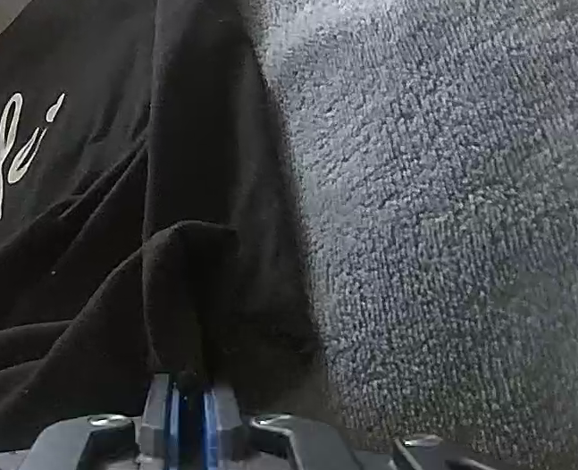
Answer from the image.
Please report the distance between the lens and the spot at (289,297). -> 6.0 inches
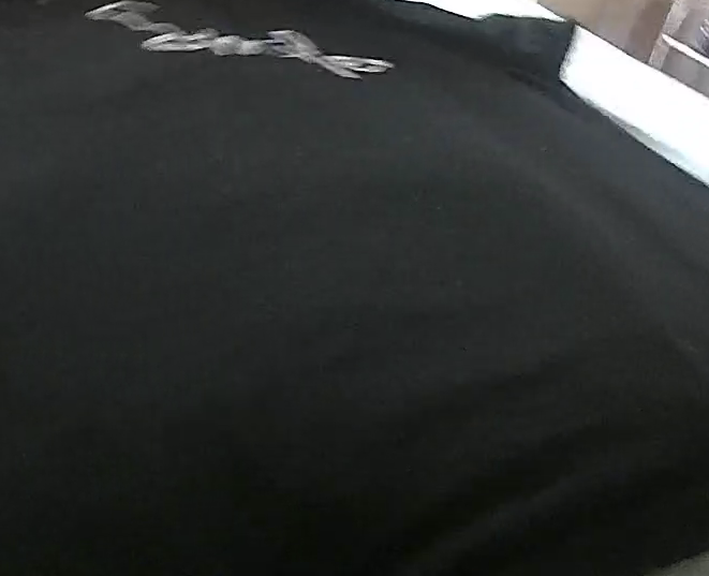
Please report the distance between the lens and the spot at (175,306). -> 7.9 inches
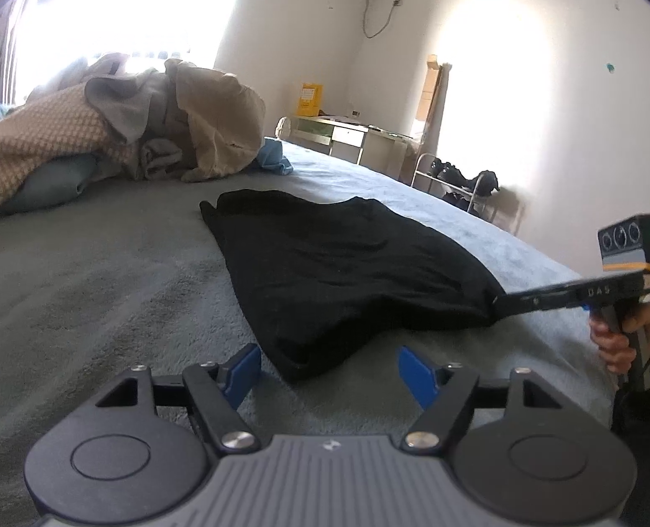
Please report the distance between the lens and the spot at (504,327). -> 10.2 inches
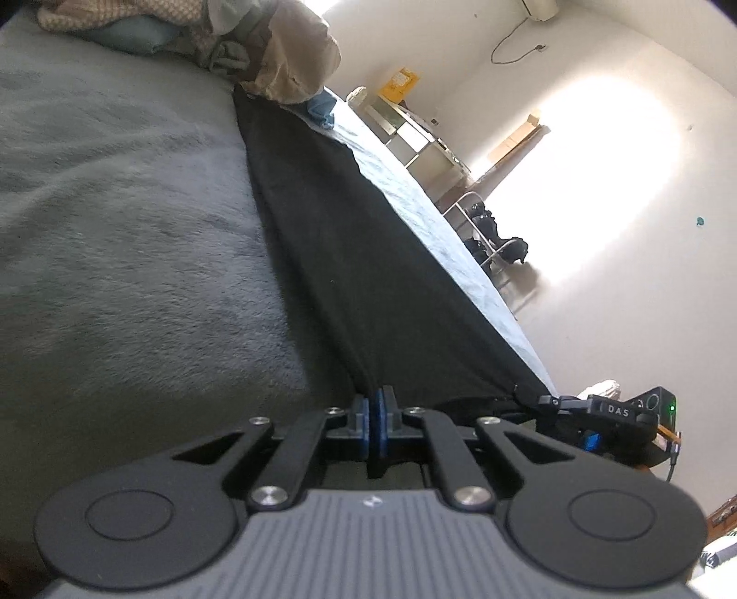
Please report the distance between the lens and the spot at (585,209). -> 64.9 inches
